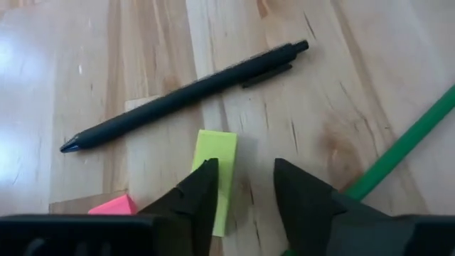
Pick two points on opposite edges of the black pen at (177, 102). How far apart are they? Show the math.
Actual span ~ 14.5 cm
Opposite edges: (60, 151), (307, 48)
Span in the image = sqrt((307 - 60)**2 + (151 - 48)**2) = 268 px
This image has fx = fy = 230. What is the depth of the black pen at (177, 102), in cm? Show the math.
Depth = focal length * actual span / span in the image = 230 * 14.5 / 268 = 12.4 cm
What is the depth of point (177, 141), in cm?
12.6
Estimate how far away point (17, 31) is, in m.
0.16
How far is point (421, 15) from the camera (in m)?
0.13
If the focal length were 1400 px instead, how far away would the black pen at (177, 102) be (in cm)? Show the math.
Depth = focal length * actual span / span in the image = 1400 * 14.5 / 268 = 75.7 cm
